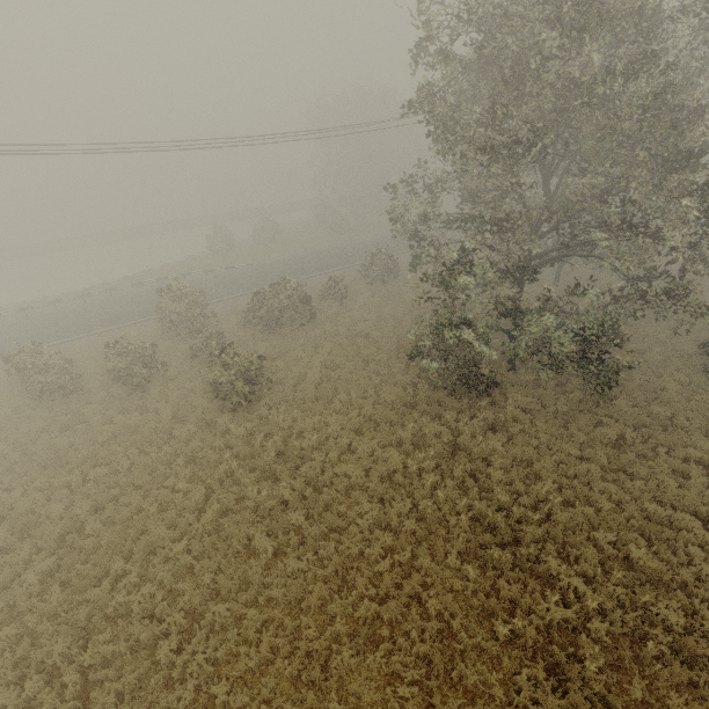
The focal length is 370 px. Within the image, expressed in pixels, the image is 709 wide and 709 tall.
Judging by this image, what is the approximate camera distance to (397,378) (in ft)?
60.2

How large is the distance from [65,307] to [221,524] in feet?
95.1

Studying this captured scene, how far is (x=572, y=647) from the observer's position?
8.64m

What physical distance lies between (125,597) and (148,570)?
0.86m

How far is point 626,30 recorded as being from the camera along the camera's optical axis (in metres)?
9.92

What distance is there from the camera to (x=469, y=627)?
9134 millimetres

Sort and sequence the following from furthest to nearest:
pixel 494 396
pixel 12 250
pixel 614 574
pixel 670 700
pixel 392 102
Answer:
pixel 12 250
pixel 392 102
pixel 494 396
pixel 614 574
pixel 670 700

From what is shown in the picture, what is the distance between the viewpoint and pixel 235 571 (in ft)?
35.4

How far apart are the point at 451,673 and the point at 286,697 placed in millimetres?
3770

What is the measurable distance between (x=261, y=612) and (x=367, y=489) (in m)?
4.59

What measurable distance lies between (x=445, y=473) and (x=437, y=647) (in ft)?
16.9

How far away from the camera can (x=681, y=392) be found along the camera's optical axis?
15533mm

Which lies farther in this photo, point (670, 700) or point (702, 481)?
point (702, 481)

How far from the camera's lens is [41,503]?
43.5ft

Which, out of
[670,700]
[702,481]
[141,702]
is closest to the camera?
[670,700]

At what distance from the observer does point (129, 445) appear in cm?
1558

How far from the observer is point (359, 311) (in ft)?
84.3

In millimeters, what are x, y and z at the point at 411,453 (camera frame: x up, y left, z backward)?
(-3578, -2059, -13302)

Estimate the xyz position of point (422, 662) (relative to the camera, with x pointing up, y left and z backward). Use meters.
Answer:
(-7.24, -1.59, -8.61)

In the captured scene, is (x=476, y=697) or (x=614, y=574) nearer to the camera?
(x=476, y=697)

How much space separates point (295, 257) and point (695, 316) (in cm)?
3186

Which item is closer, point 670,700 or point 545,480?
point 670,700
